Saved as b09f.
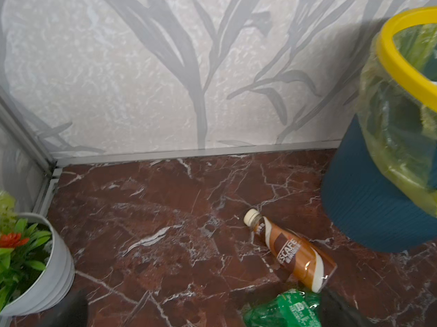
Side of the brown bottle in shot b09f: right.
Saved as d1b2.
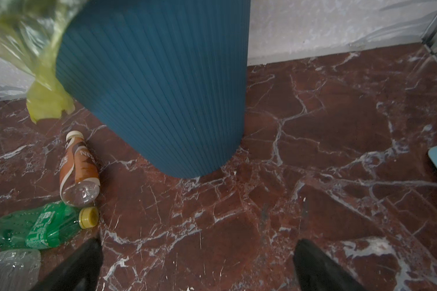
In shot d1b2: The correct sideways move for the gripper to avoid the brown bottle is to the right.
